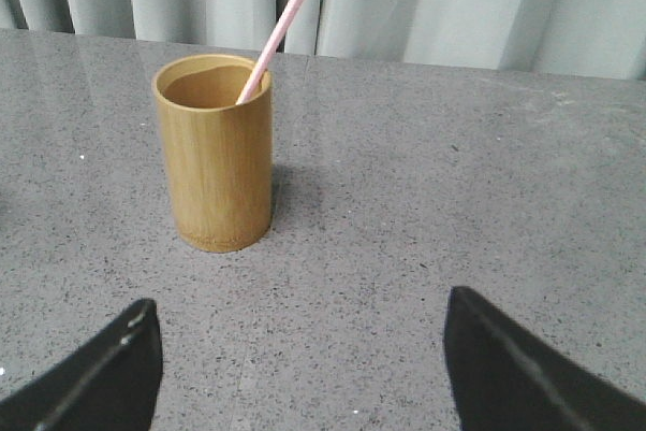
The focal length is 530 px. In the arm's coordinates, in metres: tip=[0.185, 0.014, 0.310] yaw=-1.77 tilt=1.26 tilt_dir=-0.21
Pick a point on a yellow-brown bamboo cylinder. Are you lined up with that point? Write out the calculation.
Yellow-brown bamboo cylinder: at (215, 152)
Spot straight below the gripper: below the image
Offset right in the image ≈ -0.059 m
Offset up in the image ≈ 0.216 m
Image right, in the arm's axes = (cos(yaw), sin(yaw)) = (cos(-1.77), sin(-1.77)) = (-0.198, -0.980)
Image up, in the arm's axes = (-sin(yaw), cos(yaw)) = (0.980, -0.198)
Move = offset right * image right + offset up * image up = -0.059 * (-0.198, -0.980) + 0.216 * (0.980, -0.198) = (0.223, 0.015) m
Goal = tip + move = (0.185, 0.014) + (0.223, 0.015) = (0.408, 0.029) m
Distance to move = sqrt(0.223^2 + 0.015^2) = 0.224 m
Lined up (within 0.02 m)? 0.224 >= 0.02, so no
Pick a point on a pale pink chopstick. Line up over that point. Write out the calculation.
Pale pink chopstick: at (284, 24)
Spot straight below the gripper: below the image
Offset right in the image ≈ -0.012 m
Offset up in the image ≈ 0.279 m
Image right, in the arm's axes = (cos(yaw), sin(yaw)) = (cos(-1.77), sin(-1.77)) = (-0.198, -0.980)
Image up, in the arm's axes = (-sin(yaw), cos(yaw)) = (0.980, -0.198)
Move = offset right * image right + offset up * image up = -0.012 * (-0.198, -0.980) + 0.279 * (0.980, -0.198) = (0.276, -0.043) m
Goal = tip + move = (0.185, 0.014) + (0.276, -0.043) = (0.461, -0.029) m
Distance to move = sqrt(0.276^2 + (-0.043)^2) = 0.279 m
Lined up before moving (within 0.02 m)? 0.279 >= 0.02, so no
